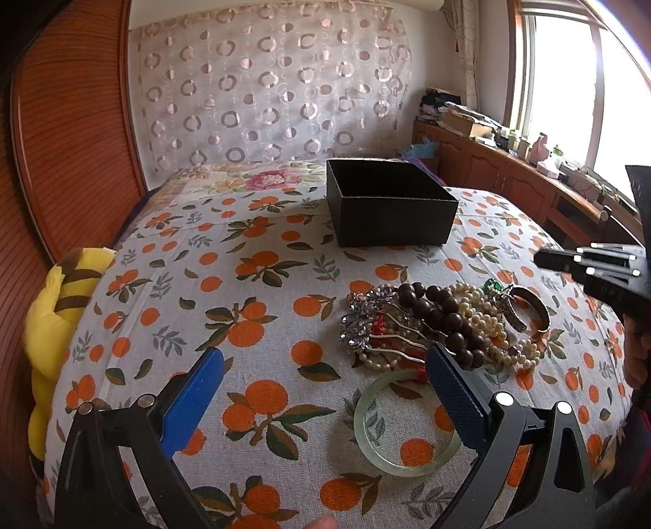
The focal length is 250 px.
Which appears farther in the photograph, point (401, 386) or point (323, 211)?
point (323, 211)

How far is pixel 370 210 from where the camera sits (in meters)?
0.227

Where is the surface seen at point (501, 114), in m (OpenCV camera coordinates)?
(1.387, -1.277, 1.276)

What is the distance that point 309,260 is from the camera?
0.240 m

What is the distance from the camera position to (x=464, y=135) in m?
1.377

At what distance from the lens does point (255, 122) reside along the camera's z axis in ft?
5.513

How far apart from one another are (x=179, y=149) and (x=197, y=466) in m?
2.254

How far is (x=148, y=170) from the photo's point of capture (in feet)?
5.403

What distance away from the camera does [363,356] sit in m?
0.160

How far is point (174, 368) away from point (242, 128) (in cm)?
207.0

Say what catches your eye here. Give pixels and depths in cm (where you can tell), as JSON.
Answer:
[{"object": "open black box", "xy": [391, 208], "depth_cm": 22.6}, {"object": "bed", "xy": [261, 285], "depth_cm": 21.4}, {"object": "yellow plush toy", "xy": [53, 322]}, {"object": "pale green bangle", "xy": [403, 427]}, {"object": "wooden headboard", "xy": [69, 134]}, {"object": "gold-toned bangle", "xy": [541, 311]}]

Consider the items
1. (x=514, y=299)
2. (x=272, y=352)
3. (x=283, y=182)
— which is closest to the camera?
(x=272, y=352)

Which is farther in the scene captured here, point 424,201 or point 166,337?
point 424,201

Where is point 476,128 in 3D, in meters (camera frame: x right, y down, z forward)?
(1.060, -1.039, 1.286)

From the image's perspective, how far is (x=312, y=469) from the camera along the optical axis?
10.7cm

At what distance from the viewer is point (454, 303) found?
0.533 feet

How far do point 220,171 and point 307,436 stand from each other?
4.494 ft

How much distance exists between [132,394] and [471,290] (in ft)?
0.974
